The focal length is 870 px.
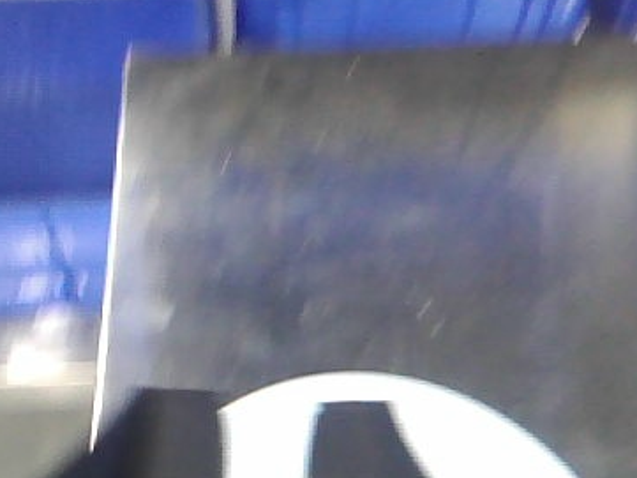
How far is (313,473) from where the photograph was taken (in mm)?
100

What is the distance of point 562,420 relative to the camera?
0.357 meters

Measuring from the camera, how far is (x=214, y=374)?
0.367 metres

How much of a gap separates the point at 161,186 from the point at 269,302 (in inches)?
3.33

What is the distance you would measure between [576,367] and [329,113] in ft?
0.582

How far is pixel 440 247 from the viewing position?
410 millimetres

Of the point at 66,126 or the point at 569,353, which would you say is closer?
the point at 569,353

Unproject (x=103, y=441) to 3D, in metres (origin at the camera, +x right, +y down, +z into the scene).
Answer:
(-0.025, 0.023, 0.098)

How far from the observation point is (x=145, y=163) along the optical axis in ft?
1.411

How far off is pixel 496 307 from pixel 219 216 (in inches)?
5.28

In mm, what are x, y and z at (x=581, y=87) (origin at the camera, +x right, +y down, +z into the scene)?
(136, -79, 466)

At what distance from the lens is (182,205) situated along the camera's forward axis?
417 millimetres

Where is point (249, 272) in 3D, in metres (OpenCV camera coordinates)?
(-0.032, 0.015, 0.398)

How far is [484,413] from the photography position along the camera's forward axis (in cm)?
31.6

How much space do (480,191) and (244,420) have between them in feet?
0.588

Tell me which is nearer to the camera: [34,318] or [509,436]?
[509,436]

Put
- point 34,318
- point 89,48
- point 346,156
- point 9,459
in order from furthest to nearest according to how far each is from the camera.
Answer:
point 9,459
point 89,48
point 34,318
point 346,156

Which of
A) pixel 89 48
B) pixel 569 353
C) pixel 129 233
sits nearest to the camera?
pixel 569 353

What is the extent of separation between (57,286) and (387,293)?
0.502 m

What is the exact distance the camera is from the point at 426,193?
1.402 feet

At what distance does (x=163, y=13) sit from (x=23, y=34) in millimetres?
158

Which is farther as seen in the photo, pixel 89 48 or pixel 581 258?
pixel 89 48

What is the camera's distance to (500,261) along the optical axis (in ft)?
1.328
